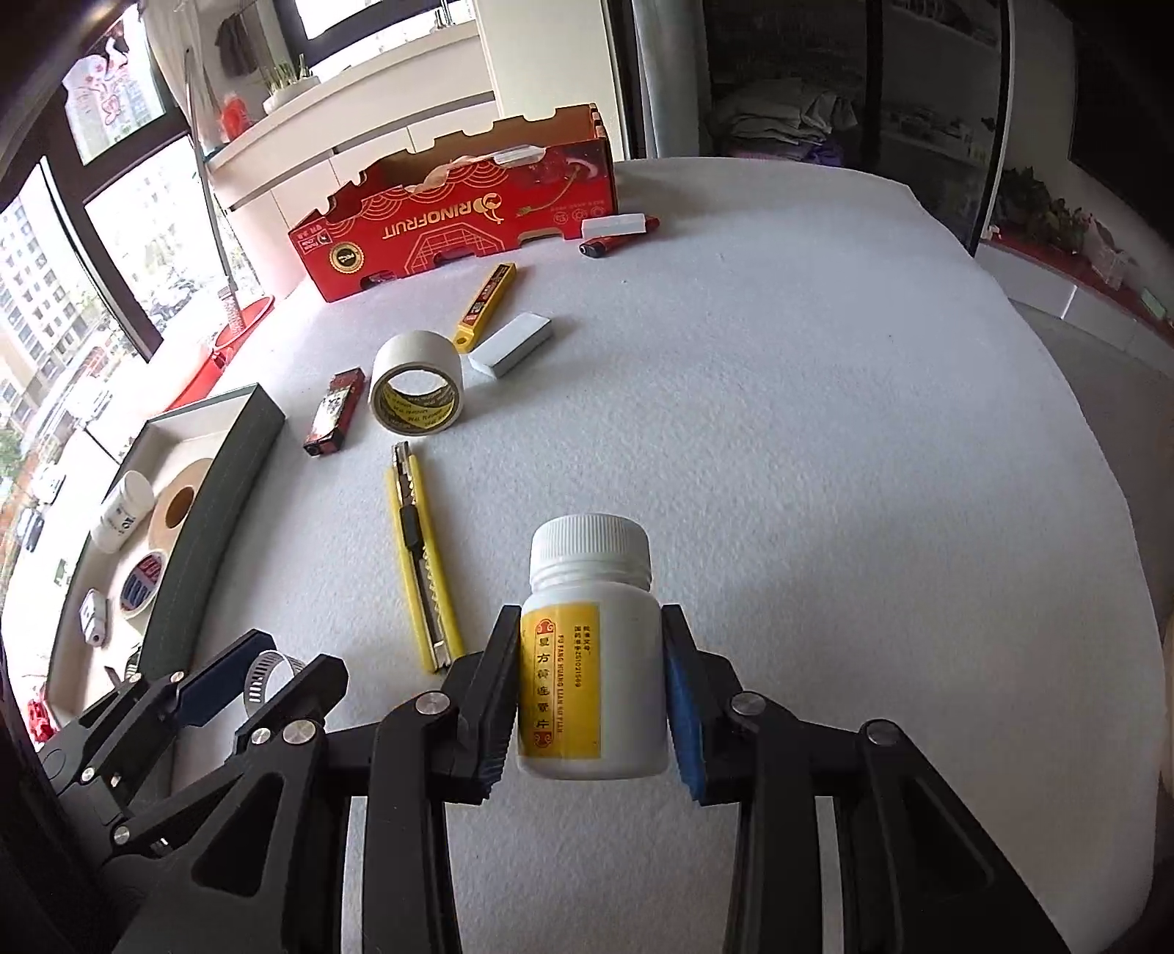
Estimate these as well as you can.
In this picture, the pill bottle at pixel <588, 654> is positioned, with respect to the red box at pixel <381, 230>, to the right.
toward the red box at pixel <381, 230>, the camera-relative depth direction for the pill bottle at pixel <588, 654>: farther
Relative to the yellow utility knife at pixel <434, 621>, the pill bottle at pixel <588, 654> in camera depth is closer.
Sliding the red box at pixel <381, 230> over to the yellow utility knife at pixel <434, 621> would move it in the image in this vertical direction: down.
